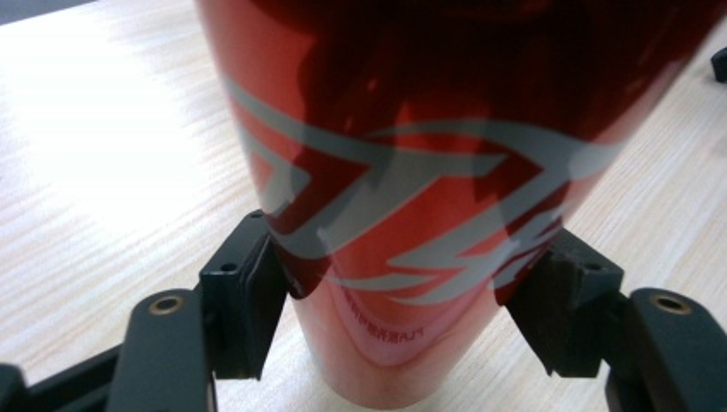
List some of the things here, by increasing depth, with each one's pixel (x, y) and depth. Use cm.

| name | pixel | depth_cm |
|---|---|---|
| black plastic object | [162, 364] | 6.4 |
| black plastic object | [244, 285] | 8.7 |
| black plastic object | [561, 302] | 9.1 |

